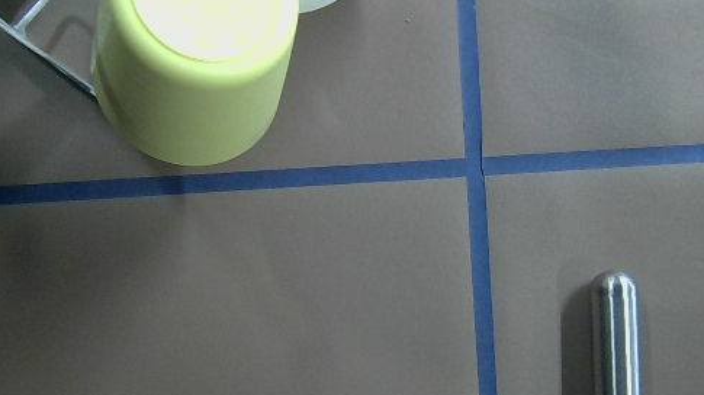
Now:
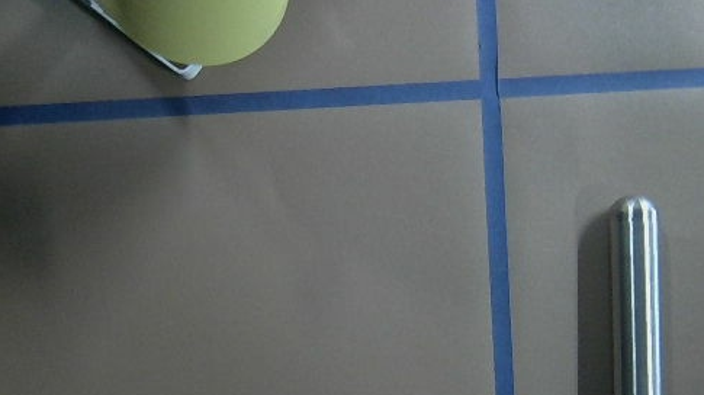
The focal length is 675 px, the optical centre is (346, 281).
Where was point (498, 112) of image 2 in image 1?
[483, 189]
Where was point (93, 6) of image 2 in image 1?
[93, 93]
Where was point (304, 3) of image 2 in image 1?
[295, 86]
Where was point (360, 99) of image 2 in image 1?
[350, 177]
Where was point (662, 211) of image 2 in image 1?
[641, 284]
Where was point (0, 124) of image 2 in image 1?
[1, 203]
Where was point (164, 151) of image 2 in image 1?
[161, 229]
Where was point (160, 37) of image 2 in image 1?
[155, 147]
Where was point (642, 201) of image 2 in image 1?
[621, 277]
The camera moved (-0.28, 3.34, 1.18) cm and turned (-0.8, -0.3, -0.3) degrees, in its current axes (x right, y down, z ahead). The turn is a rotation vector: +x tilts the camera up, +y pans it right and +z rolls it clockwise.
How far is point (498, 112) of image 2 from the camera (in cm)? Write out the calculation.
Same point in image 1: (483, 189)
Lens distortion: small
Without the rotation = (483, 189) rotated by (0.8, 0.3, 0.3) degrees = (487, 180)
Shift in y = 180 - 112 = 68 px
Pixels from centre = 180 - 281 = -101 px
Depth = (focal length · move down - pixels from centre · move ahead) / shift = (675 · 3.34 - (-101) · 1.18) / 68 = (2254.5 - (-119.18)) / 68 = 2373.68 / 68 = 34.9 cm
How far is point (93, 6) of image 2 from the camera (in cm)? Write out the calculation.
Same point in image 1: (93, 93)
Lens distortion: small
Without the rotation = (93, 93) rotated by (0.8, 0.3, 0.3) degrees = (97, 82)
Shift in y = 82 - 6 = 76 px
Pixels from centre = 82 - 281 = -199 px
Depth = (focal length · move down - pixels from centre · move ahead) / shift = (675 · 3.34 - (-199) · 1.18) / 76 = (2254.5 - (-234.82)) / 76 = 2489.32 / 76 = 32.8 cm
